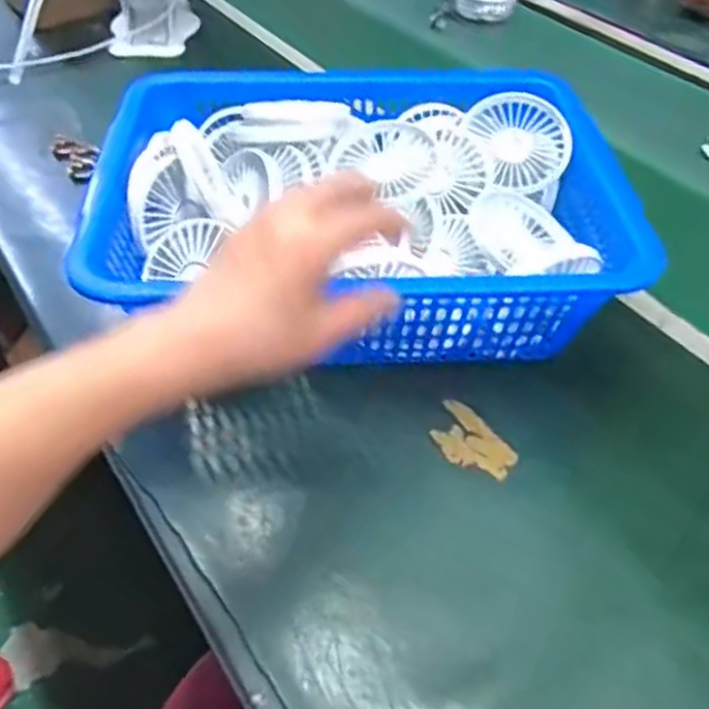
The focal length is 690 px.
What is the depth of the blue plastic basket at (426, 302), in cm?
55.7
